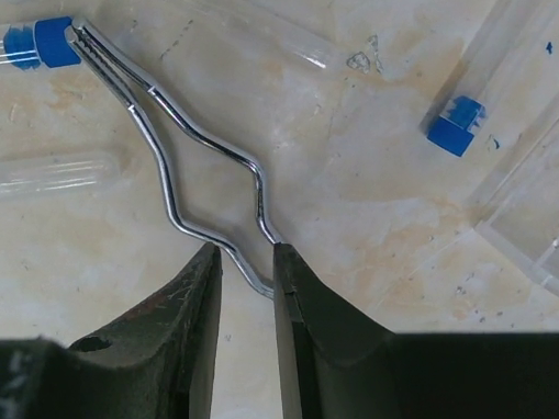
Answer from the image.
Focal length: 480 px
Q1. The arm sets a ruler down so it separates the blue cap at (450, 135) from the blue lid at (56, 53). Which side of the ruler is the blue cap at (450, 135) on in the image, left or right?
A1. right

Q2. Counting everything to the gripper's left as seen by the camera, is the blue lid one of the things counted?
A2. yes

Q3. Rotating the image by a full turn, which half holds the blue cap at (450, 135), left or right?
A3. right

